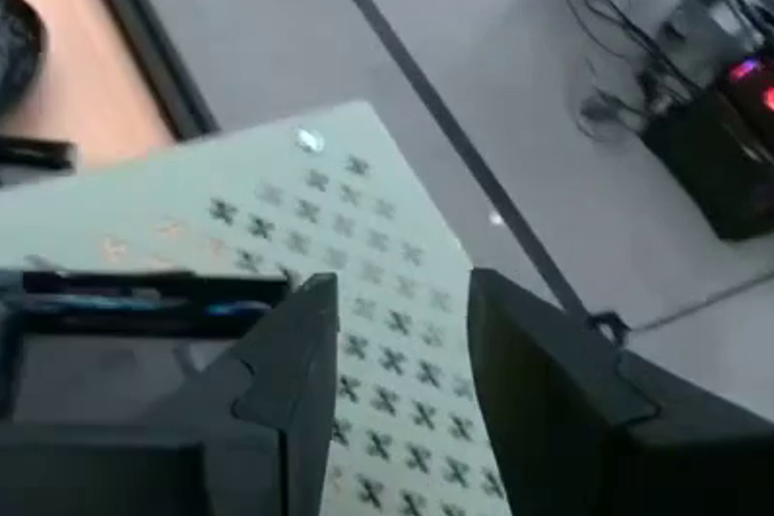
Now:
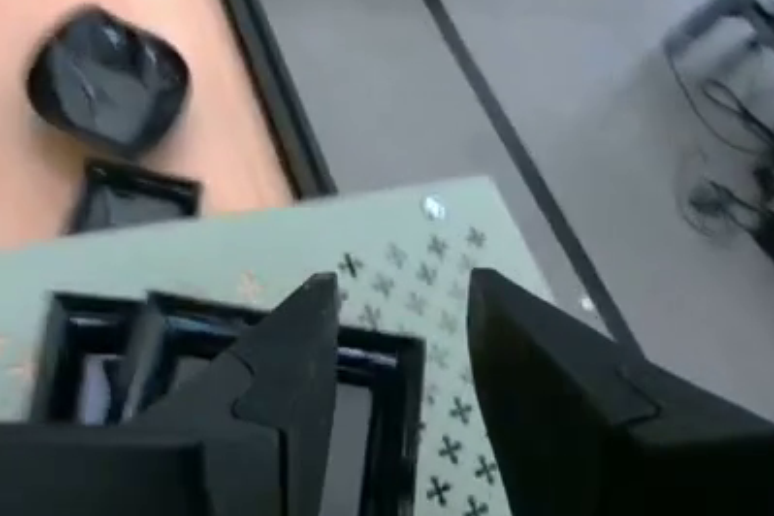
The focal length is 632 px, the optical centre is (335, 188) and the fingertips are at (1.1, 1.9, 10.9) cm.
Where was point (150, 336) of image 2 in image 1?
out of view
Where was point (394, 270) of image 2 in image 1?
[272, 211]
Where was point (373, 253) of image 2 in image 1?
[246, 195]
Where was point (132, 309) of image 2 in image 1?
out of view
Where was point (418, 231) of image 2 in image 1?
[294, 167]
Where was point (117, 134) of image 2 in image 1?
out of view
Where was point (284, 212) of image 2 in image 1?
[148, 162]
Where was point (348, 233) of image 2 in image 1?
[217, 177]
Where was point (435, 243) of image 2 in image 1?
[314, 177]
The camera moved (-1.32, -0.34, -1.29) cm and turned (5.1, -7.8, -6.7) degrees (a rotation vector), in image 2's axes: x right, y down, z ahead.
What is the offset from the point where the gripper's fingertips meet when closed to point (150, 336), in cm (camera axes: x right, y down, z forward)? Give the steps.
Same point in image 1: out of view, so can't triangulate
Estimated depth ~ 13.5 cm
Right of the camera = (x - centre x) * depth / focal length = (150 - 335) * 13.5 / 632 = -4.0 cm
Down from the camera = (y - centre y) * depth / focal length = (336 - 188) * 13.5 / 632 = 3.2 cm
Offset = (right, down, depth) - fingertips = (-4.0, 3.2, 13.5) - (1.1, 1.9, 10.9) = (-5.1, 1.3, 2.6) cm
If I closed now, would that point be between the fingertips? no
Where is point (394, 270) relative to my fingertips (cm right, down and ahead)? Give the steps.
Same point in image 1: (272, 211)
Lens distortion: small
Corrected for the turn = (272, 211) rotated by (-5.1, 7.8, 6.7) degrees = (352, 265)
Shift in x = 352 - 394 = -42 px
Pixels from centre = 352 - 335 = 17 px
Depth = (focal length * move right - pixels from centre * move ahead) / shift = (632 * (-1.32) - 17 * (-1.29)) / (-42) = (-834.24 - (-21.93)) / (-42) = -812.31 / (-42) = 19.3 cm
Right of the camera = (x - centre x) * depth / focal length = (394 - 335) * 19.3 / 632 = 1.8 cm
Down from the camera = (y - centre y) * depth / focal length = (270 - 188) * 19.3 / 632 = 2.5 cm
Offset = (right, down, depth) - fingertips = (1.8, 2.5, 19.3) - (1.1, 1.9, 10.9) = (0.7, 0.6, 8.4) cm
If I closed now, would that point be between the fingertips? no
